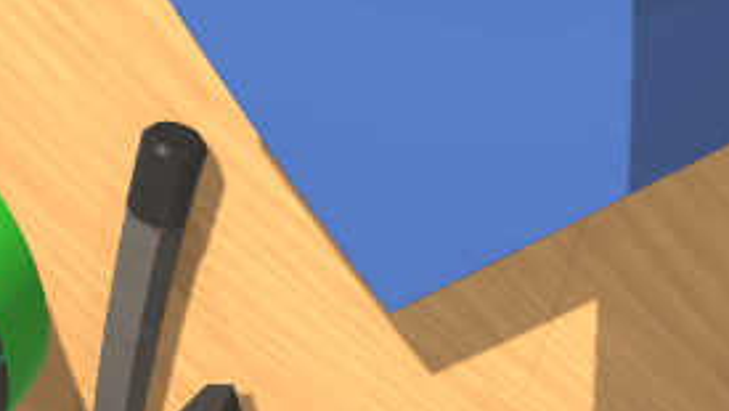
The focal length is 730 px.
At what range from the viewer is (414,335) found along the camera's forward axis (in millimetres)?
110

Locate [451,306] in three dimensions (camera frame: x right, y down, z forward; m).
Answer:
(0.013, 0.015, 0.106)

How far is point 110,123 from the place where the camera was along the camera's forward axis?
102 mm

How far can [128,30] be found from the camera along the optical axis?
9.5 centimetres

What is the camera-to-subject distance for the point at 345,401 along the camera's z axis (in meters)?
0.118

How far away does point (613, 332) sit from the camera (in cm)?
10.4

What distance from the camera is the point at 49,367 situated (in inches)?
4.98

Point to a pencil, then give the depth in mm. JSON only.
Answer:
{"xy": [141, 290], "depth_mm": 103}

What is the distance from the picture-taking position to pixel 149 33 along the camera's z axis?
95 millimetres

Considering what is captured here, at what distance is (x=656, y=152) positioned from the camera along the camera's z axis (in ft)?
0.213
